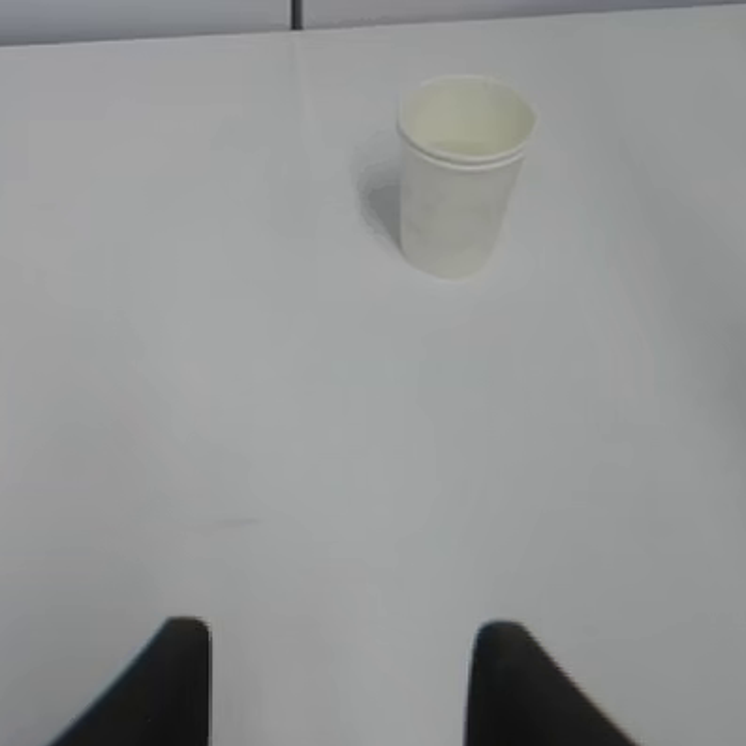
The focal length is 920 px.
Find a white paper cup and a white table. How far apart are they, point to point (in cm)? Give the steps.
White paper cup: at (463, 173), depth ~ 44.6 cm
White table: at (14, 376), depth ~ 45.6 cm
Gap in the image plane ~ 24.0 cm
Depth gap = 45.6 - 44.6 = 1.0 cm
Distance = sqrt(gap in the image plane**2 + depth gap**2) = sqrt(24.0**2 + 1.0**2) = 24.0 cm
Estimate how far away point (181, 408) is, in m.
0.445
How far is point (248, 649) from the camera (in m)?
0.368
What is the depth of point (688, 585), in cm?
38.9
